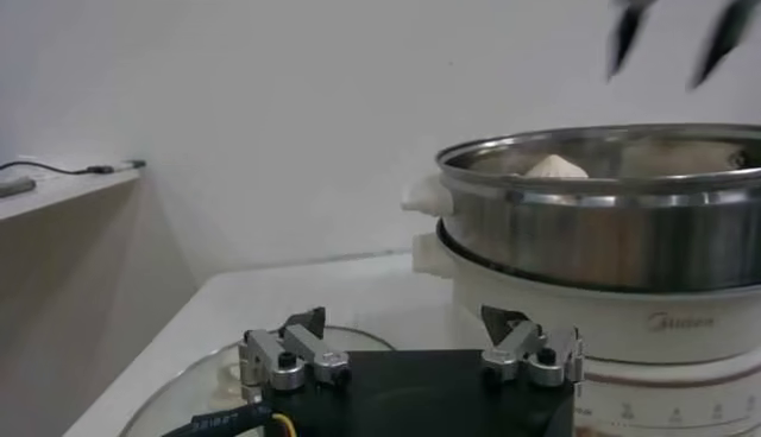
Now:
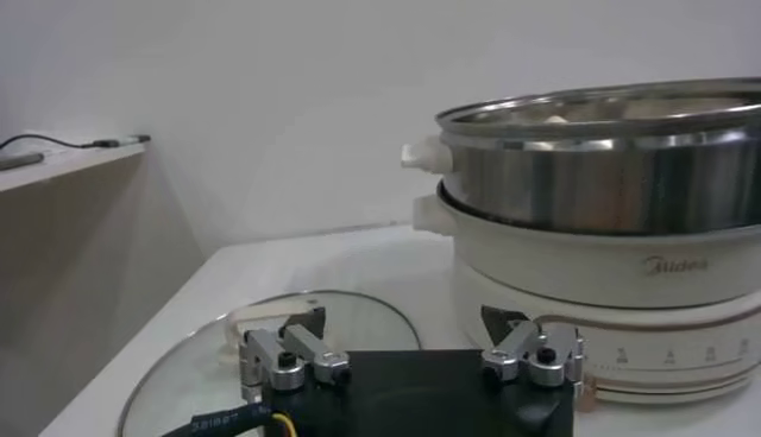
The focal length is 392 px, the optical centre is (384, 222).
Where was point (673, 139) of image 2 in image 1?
[675, 199]
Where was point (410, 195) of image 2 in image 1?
[409, 229]
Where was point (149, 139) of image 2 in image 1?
[144, 165]
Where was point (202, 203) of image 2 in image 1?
[197, 230]
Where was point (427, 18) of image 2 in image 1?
[426, 51]
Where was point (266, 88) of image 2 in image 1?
[265, 117]
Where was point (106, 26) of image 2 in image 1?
[106, 54]
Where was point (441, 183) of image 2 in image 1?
[441, 223]
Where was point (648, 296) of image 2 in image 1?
[652, 351]
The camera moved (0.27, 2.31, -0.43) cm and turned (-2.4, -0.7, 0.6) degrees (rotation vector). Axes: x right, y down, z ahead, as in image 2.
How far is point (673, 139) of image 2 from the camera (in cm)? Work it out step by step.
Match in image 1: (675, 199)
Lens distortion: small
Corrected for the turn = (675, 199) rotated by (2.4, 0.7, -0.6) degrees = (683, 179)
Parallax in y = 179 - 139 = 40 px
Pixels from centre = 179 - 222 = -43 px
Depth = (focal length × move down - pixels from centre × move ahead) / parallax = (392 × 2.31 - (-43) × (-0.43)) / 40 = (905.52 - 18.49) / 40 = 887.03 / 40 = 22.2 cm
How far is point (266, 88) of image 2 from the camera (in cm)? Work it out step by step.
Match in image 1: (265, 117)
Lens distortion: small
Corrected for the turn = (265, 117) rotated by (2.4, 0.7, -0.6) degrees = (268, 101)
Parallax in y = 101 - 88 = 13 px
Pixels from centre = 101 - 222 = -121 px
Depth = (focal length × move down - pixels from centre × move ahead) / parallax = (392 × 2.31 - (-121) × (-0.43)) / 13 = (905.52 - 52.03) / 13 = 853.49 / 13 = 65.7 cm
